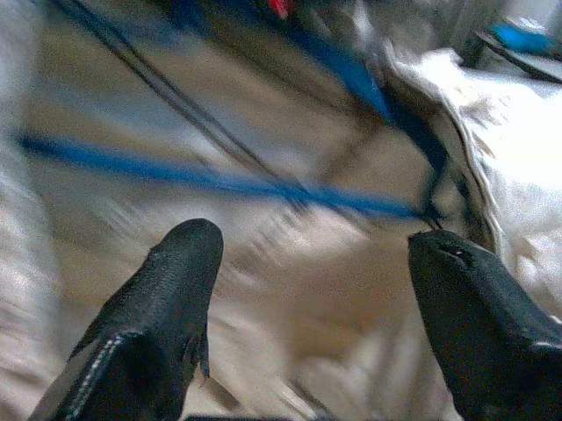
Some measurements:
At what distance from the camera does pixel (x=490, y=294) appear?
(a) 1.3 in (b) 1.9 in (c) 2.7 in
(c) 2.7 in
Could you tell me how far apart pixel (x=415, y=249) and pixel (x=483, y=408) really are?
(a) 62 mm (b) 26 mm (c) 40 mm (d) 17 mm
(c) 40 mm
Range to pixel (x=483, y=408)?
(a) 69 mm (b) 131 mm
(a) 69 mm
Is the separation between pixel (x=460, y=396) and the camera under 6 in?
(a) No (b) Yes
(b) Yes
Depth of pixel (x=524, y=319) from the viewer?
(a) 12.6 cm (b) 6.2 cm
(b) 6.2 cm
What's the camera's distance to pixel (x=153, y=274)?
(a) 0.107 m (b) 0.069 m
(b) 0.069 m
